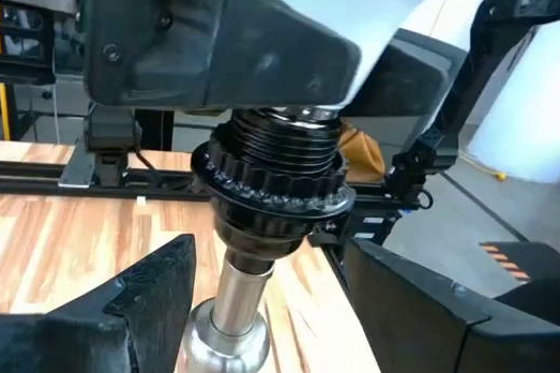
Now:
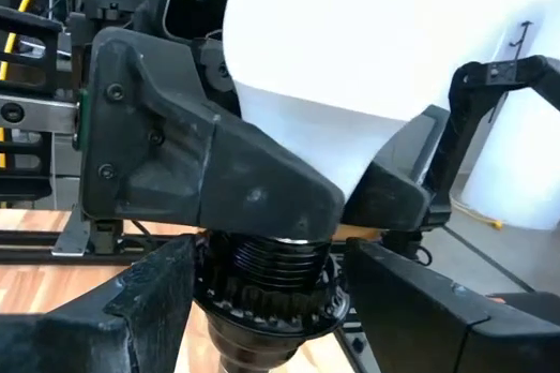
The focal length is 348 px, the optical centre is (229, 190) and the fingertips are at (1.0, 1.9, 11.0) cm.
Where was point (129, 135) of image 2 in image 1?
[134, 10]
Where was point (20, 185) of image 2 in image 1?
[22, 69]
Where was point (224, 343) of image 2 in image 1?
[230, 234]
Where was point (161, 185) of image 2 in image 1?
[168, 68]
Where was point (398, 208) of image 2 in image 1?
[414, 92]
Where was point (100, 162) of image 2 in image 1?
[104, 43]
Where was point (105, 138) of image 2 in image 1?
[110, 14]
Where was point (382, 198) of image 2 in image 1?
[399, 83]
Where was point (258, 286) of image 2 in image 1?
[267, 169]
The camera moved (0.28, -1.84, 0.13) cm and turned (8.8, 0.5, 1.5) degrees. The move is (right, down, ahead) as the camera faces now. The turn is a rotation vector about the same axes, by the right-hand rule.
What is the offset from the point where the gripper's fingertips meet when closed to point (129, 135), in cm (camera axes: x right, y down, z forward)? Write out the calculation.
In image 1: (134, 10)
Lens distortion: small
With the camera's turn undone = (134, 10) rotated by (-8.8, -0.5, -1.5) degrees = (133, 75)
Disparity in y = 75 - 135 = -60 px
Pixels from centre = 75 - 190 = -115 px
Depth = (focal length * move down - pixels from centre * move ahead) / disparity = (348 * (-1.84) - (-115) * 0.13) / (-60) = (-640.32 - (-14.95)) / (-60) = -625.37 / (-60) = 10.4 cm
Right of the camera = (x - centre x) * depth / focal length = (129 - 229) * 10.4 / 348 = -3.0 cm
Down from the camera = (y - centre y) * depth / focal length = (135 - 190) * 10.4 / 348 = -1.6 cm
Offset = (right, down, depth) - fingertips = (-3.0, -1.6, 10.4) - (1.0, 1.9, 11.0) = (-4.0, -3.5, -0.6) cm
Is that point where the fingertips would close? no
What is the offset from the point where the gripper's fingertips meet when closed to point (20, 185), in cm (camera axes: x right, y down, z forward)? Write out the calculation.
In image 1: (22, 69)
Lens distortion: small
With the camera's turn undone = (22, 69) rotated by (-8.8, -0.5, -1.5) degrees = (24, 131)
Disparity in y = 131 - 185 = -54 px
Pixels from centre = 131 - 190 = -59 px
Depth = (focal length * move down - pixels from centre * move ahead) / disparity = (348 * (-1.84) - (-59) * 0.13) / (-54) = (-640.32 - (-7.67)) / (-54) = -632.65 / (-54) = 11.7 cm
Right of the camera = (x - centre x) * depth / focal length = (20 - 229) * 11.7 / 348 = -7.0 cm
Down from the camera = (y - centre y) * depth / focal length = (185 - 190) * 11.7 / 348 = -0.2 cm
Offset = (right, down, depth) - fingertips = (-7.0, -0.2, 11.7) - (1.0, 1.9, 11.0) = (-8.0, -2.1, 0.7) cm
Is that point where the fingertips would close? no
